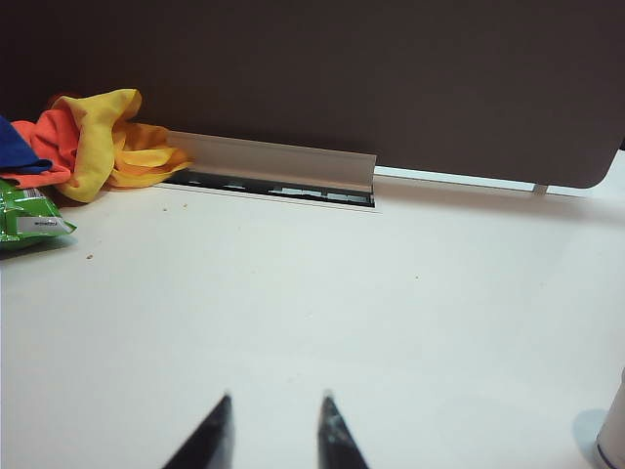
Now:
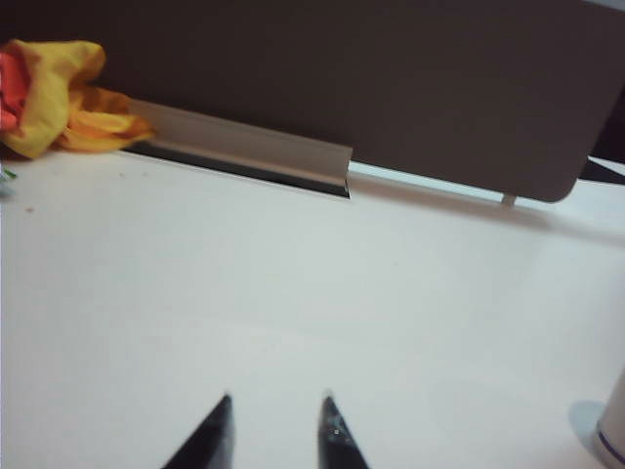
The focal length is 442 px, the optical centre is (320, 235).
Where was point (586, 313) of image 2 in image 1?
[608, 313]
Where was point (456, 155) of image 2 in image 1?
[481, 151]
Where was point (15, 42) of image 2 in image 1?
[63, 99]
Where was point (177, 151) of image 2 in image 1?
[212, 176]
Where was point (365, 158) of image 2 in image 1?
[389, 163]
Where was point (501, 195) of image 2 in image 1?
[531, 185]
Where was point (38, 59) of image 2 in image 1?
[84, 114]
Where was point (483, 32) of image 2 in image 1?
[497, 29]
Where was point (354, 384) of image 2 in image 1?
[368, 405]
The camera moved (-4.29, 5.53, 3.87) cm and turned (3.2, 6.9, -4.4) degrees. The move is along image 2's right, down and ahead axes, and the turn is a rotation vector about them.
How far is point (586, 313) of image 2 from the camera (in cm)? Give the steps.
Same point in image 1: (608, 313)
Lens distortion: small
With the camera's turn undone = (608, 313) rotated by (-3.2, -6.9, 4.4) degrees = (533, 352)
Disparity in x = 533 - 586 = -53 px
Pixels from centre = 533 - 320 = 213 px
Depth = (focal length * move right - pixels from centre * move ahead) / disparity = (442 * (-4.29) - 213 * 3.87) / (-53) = (-1896.18 - 824.31) / (-53) = -2720.49 / (-53) = 51.3 cm
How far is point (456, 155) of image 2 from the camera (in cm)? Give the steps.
Same point in image 1: (481, 151)
Lens distortion: small
With the camera's turn undone = (481, 151) rotated by (-3.2, -6.9, 4.4) degrees = (427, 189)
Disparity in y = 189 - 155 = 34 px
Pixels from centre = 189 - 235 = -46 px
Depth = (focal length * move down - pixels from centre * move ahead) / disparity = (442 * 5.53 - (-46) * 3.87) / 34 = (2444.26 - (-178.02)) / 34 = 2622.28 / 34 = 77.1 cm
